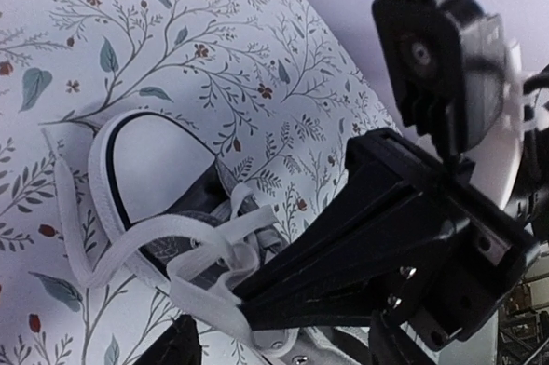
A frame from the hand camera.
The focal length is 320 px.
- forward gap from fingertips along the tool axis to the shoe located at (165, 195): 6.7 centimeters
- left/right shift for the shoe located at (165, 195): 5.9 centimeters left
- Hand cam up/down from the tool axis for the shoe located at (165, 195): up
